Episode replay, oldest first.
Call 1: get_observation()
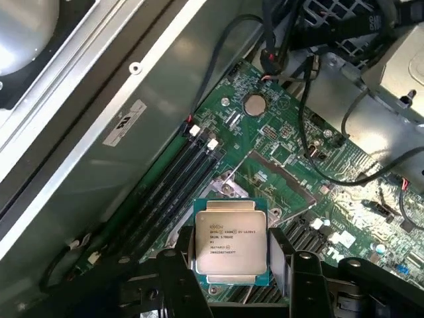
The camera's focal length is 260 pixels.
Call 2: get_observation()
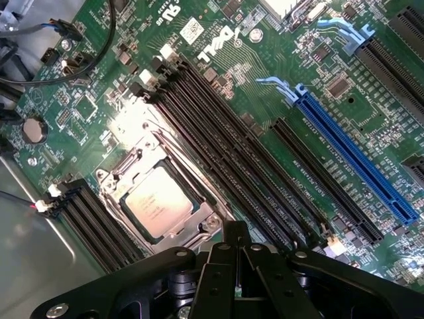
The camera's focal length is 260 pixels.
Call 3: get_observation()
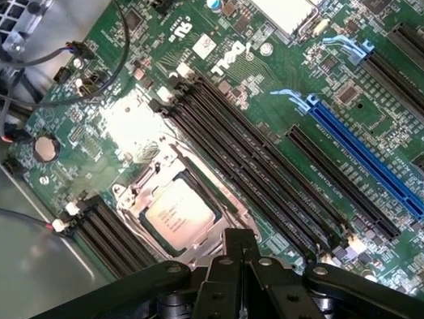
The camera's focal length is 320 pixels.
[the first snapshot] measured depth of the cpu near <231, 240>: 14 cm
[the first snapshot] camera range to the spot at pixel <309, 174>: 24 cm
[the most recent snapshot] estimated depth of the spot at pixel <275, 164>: 21 cm
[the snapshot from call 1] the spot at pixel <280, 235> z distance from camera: 14 cm
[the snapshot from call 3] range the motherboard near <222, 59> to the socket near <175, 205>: 11 cm
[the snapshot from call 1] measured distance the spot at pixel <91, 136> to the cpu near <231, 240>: 9 cm
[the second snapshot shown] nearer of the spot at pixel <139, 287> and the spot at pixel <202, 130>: the spot at pixel <139, 287>
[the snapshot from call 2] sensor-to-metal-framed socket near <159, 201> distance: 18 cm
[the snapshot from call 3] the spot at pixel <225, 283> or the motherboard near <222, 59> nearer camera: the spot at pixel <225, 283>
